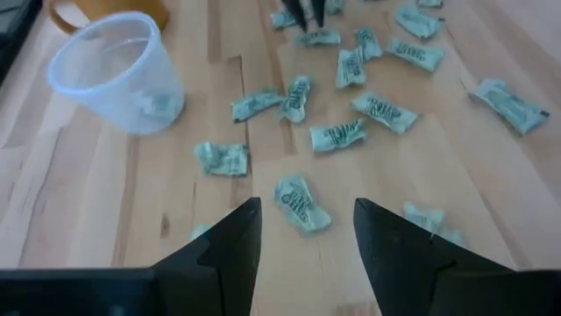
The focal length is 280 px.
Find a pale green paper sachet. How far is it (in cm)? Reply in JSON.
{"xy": [331, 137], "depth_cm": 25.0}
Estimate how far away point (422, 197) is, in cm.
22.0
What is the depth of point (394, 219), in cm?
8.5
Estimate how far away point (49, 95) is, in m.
0.376
